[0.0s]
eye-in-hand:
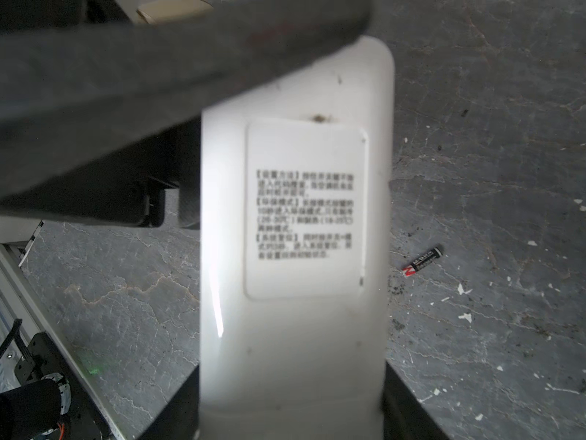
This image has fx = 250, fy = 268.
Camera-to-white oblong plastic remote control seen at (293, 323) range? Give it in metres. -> 0.062 meters.
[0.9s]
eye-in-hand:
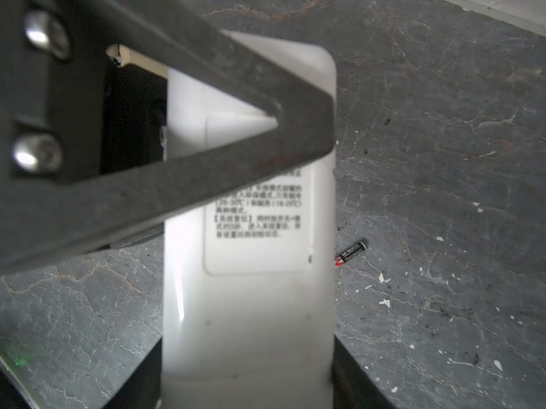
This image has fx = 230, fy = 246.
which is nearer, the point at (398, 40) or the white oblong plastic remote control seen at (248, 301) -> The white oblong plastic remote control seen at (248, 301).
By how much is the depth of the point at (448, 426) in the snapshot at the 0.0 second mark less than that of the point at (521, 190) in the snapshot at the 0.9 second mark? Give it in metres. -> 0.052 meters.
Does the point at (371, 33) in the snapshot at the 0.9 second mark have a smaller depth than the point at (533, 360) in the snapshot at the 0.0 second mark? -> No.
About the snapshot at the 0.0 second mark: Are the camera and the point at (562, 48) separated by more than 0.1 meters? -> Yes.
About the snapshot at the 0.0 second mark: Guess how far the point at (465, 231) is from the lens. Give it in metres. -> 0.251 meters.
